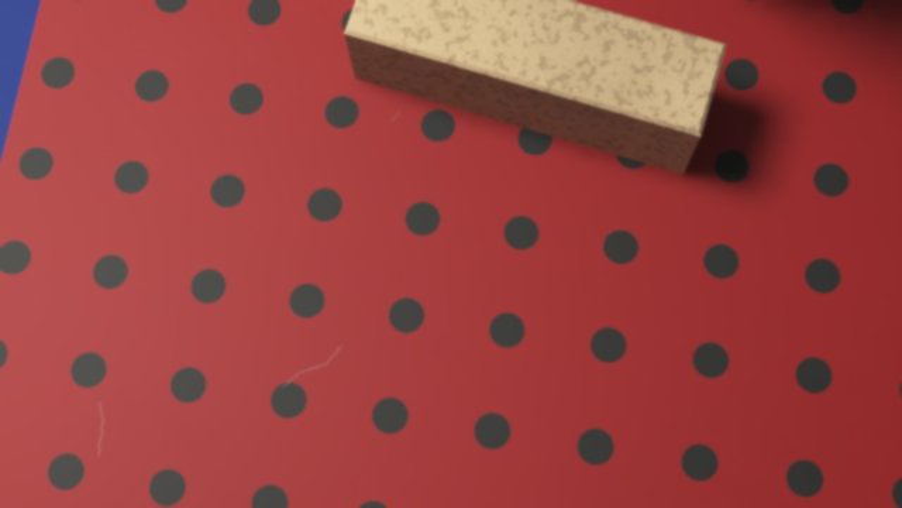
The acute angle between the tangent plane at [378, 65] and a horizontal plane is 90°.
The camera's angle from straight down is 15°.
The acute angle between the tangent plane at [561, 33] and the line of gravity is 90°.
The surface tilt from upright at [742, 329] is 90°.
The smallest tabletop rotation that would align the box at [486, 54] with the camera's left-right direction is 18°.
